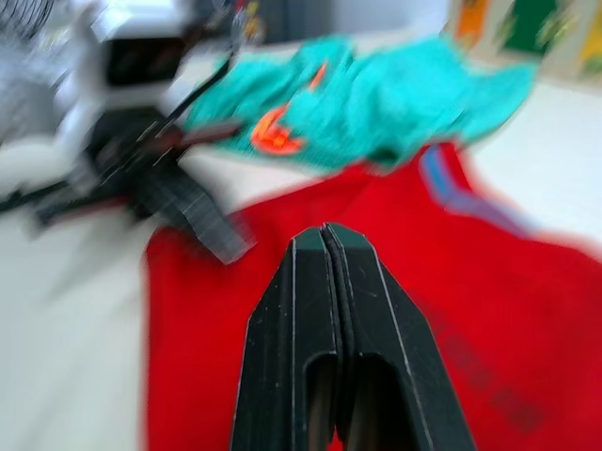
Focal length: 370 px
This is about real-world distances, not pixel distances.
Q: How distant is the spot at column 405, row 172 from the spot at column 167, row 392? Reply in plain English.
A: As the crow flies, the spot at column 167, row 392 to the spot at column 405, row 172 is 193 millimetres.
Q: How distant is the spot at column 426, row 144 from the spot at column 158, row 368? Reply in plain English.
A: As the crow flies, the spot at column 158, row 368 to the spot at column 426, row 144 is 229 millimetres.
Q: How distant is the spot at column 437, row 108 from the spot at column 120, row 256? Reply in plain English.
A: As the crow flies, the spot at column 120, row 256 to the spot at column 437, row 108 is 300 millimetres.
Q: what depth is the spot at column 426, row 144 at
Reply in plain English.
A: From the lens, the spot at column 426, row 144 is about 275 millimetres away.
Q: How far is the spot at column 158, row 368 from me, looking through this camera? Reply in plain English.
A: The camera sees the spot at column 158, row 368 at a depth of 156 millimetres.
